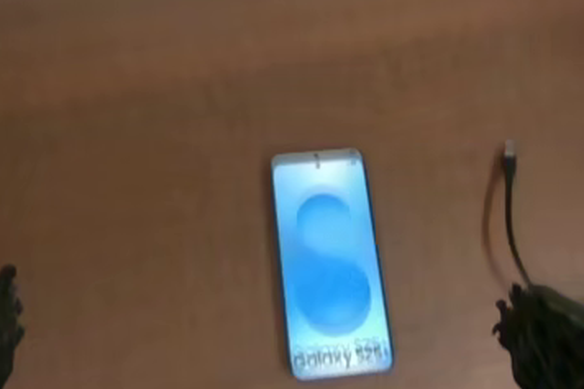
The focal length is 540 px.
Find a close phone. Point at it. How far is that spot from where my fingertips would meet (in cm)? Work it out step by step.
Where the fingertips would meet: pixel (266, 309), depth ~ 9.5 cm
Close phone: pixel (338, 332), depth ~ 38.5 cm
Forward = object depth - fingertip depth = 38.5 - 9.5 = 29.0 cm
Right of the fingertips ~ 4.9 cm
Down from the fingertips ~ 11.9 cm
Total distance = sqrt(forward**2 + right**2 + down**2) = sqrt(29.0**2 + 4.9**2 + 11.9**2) = 31.7 cm
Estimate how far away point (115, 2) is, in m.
0.47
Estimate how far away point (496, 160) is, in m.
0.44
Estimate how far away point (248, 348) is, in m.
0.38
